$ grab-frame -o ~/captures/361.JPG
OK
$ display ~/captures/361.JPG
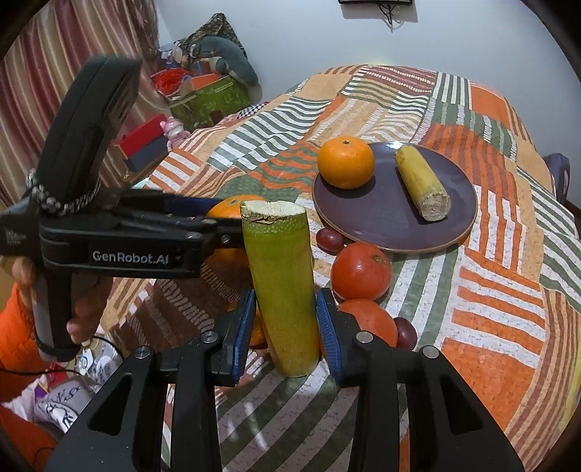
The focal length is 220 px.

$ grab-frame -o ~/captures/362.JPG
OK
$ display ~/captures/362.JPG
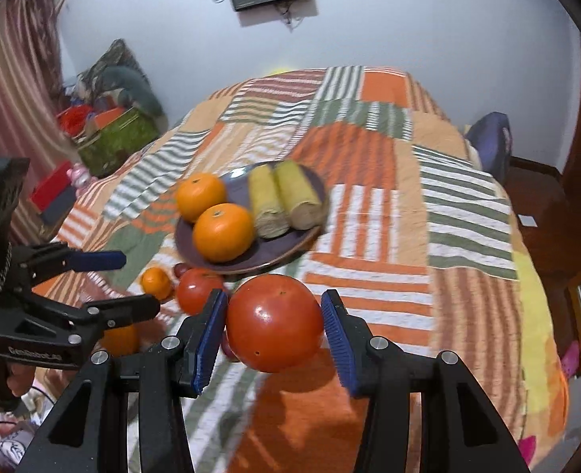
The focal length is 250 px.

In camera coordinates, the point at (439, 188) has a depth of 27 cm.
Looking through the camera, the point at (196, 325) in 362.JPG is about 8 cm away.
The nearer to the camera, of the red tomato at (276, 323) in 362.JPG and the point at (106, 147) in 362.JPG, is the red tomato at (276, 323) in 362.JPG.
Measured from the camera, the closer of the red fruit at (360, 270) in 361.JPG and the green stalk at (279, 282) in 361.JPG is the green stalk.
